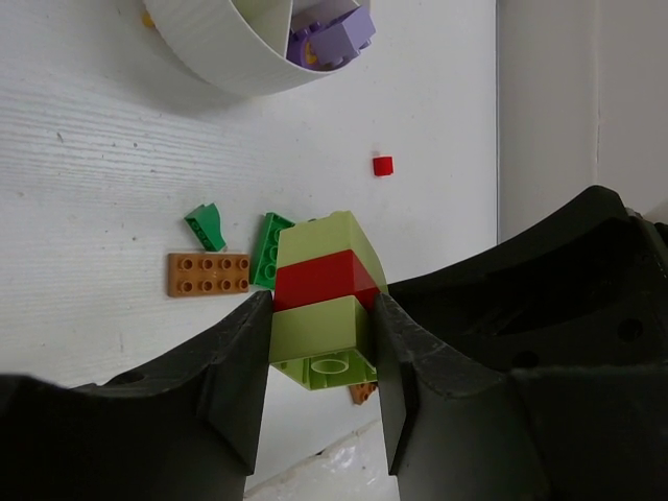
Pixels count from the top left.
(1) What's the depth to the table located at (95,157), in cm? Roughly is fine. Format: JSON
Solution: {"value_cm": 26}
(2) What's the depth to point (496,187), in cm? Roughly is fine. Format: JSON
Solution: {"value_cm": 74}
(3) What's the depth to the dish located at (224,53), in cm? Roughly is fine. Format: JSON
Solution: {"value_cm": 25}
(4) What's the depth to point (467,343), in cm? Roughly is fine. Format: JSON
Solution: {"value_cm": 15}
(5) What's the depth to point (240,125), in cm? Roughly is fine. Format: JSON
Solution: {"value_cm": 33}
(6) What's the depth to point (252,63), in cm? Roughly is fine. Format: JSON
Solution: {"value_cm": 25}
